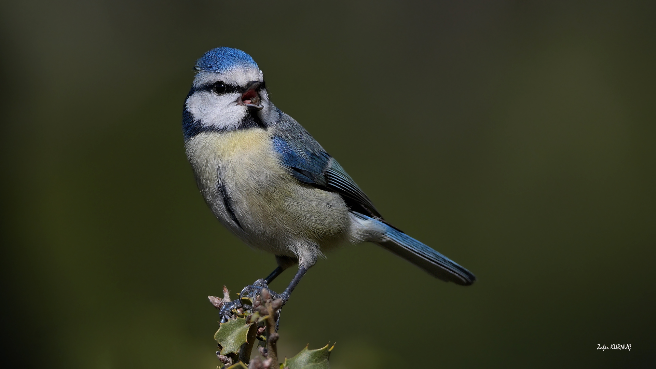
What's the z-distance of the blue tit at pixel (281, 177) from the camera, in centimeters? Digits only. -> 18
